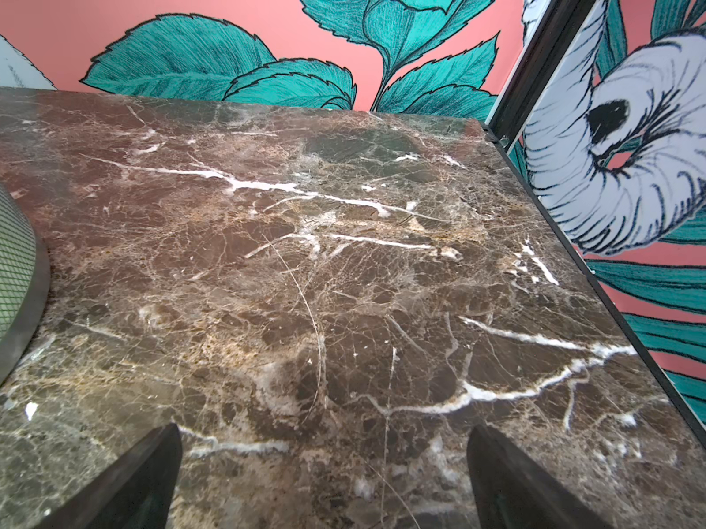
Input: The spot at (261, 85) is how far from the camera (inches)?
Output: It's about 14.8 inches away.
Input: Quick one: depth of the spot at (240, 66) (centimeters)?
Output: Around 35.6 centimeters.
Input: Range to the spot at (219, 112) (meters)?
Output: 0.324 meters.
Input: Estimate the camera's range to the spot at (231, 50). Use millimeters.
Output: Depth: 344 millimeters.
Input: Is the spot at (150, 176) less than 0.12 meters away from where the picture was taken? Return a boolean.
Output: false
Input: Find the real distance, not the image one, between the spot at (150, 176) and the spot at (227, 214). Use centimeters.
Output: roughly 8.4 centimeters
